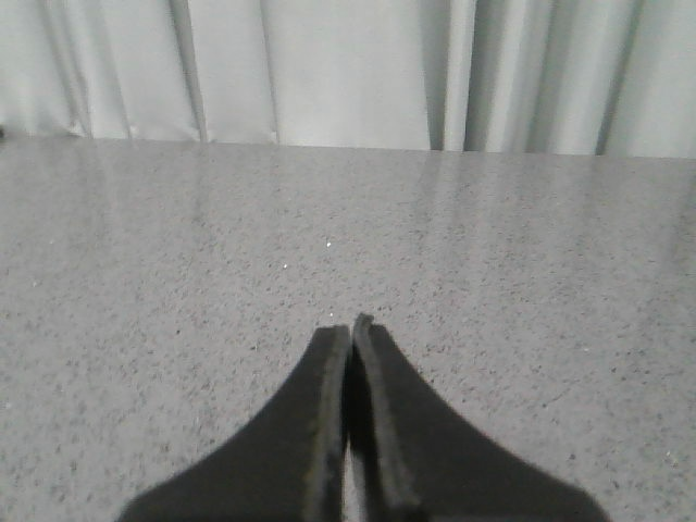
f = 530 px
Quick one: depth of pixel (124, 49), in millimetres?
Its depth is about 602 mm.
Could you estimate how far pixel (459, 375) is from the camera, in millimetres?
298 mm.
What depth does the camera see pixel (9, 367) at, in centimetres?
It's about 29.2 cm away.
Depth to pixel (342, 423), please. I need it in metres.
Its depth is about 0.091 m.
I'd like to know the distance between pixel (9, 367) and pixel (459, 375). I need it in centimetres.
approx 24.6 cm
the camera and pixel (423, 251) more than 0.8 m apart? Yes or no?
No
